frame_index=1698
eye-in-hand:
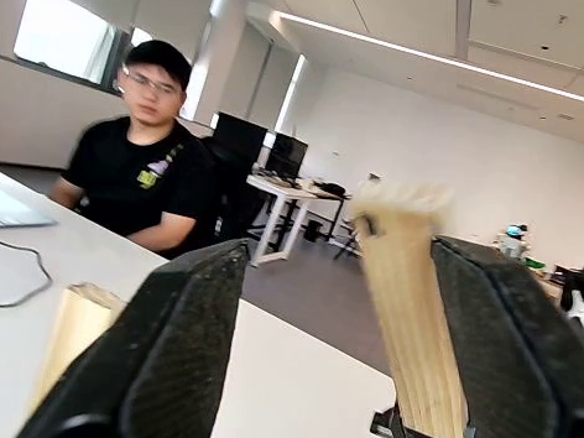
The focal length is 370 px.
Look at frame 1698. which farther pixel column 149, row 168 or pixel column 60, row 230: pixel column 149, row 168
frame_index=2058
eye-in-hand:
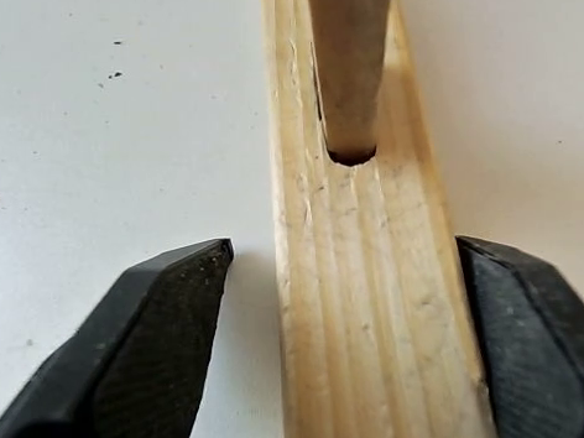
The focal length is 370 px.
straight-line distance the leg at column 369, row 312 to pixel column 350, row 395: 16 mm
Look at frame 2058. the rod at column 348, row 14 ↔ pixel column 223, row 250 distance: 64 mm
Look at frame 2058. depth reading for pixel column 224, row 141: 120 mm
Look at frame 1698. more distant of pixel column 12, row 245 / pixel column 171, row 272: pixel column 12, row 245
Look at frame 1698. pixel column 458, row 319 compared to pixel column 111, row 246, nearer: pixel column 458, row 319
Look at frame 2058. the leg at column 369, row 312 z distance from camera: 75 mm
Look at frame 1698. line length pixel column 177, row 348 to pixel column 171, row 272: 16 mm
